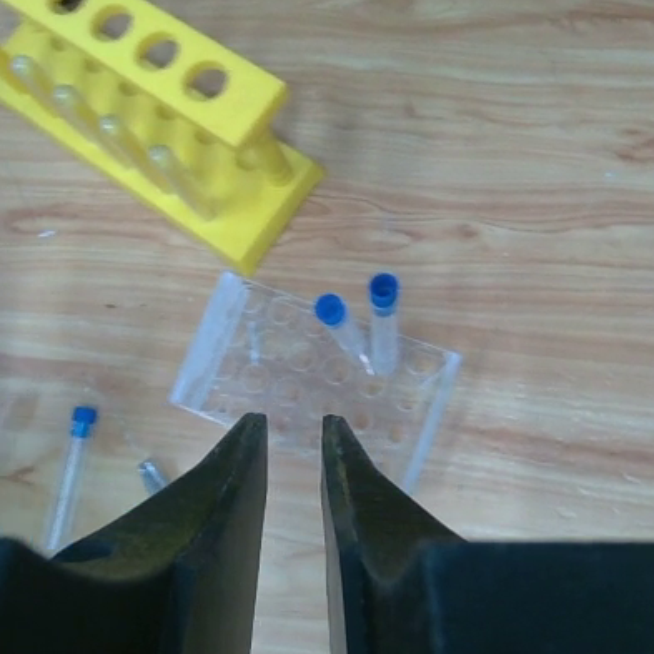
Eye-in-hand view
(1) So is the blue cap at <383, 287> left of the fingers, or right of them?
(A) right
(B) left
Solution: A
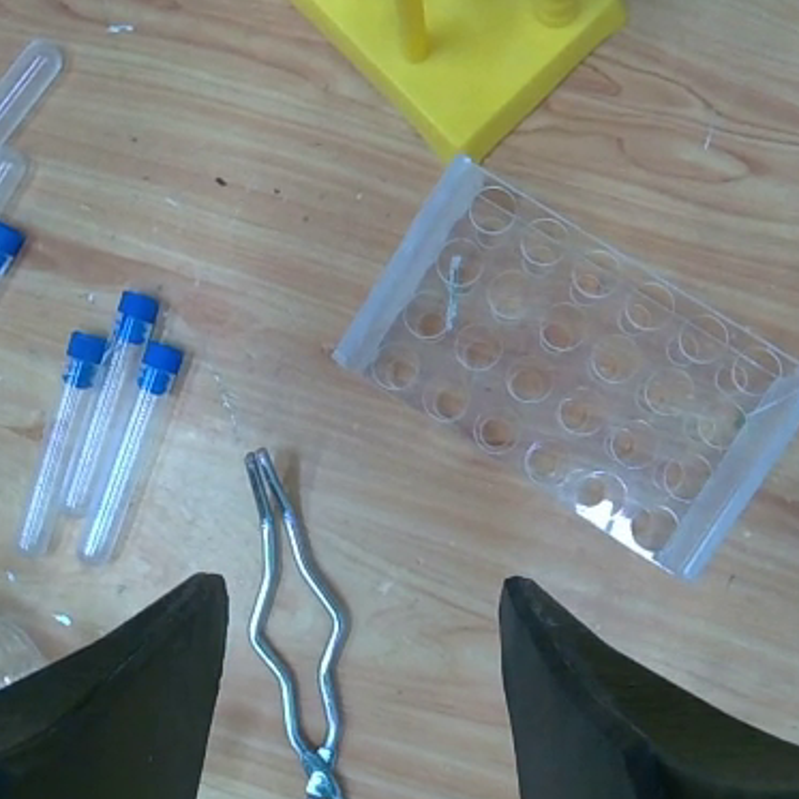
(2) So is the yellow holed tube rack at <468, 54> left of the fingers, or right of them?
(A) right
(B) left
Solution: A
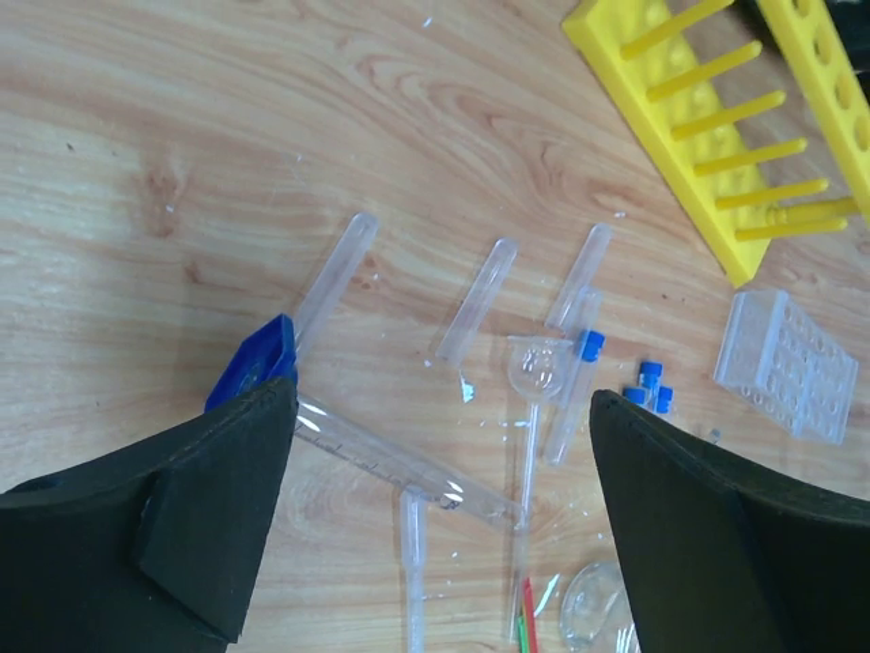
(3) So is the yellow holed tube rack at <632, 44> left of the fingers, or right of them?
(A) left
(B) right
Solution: B
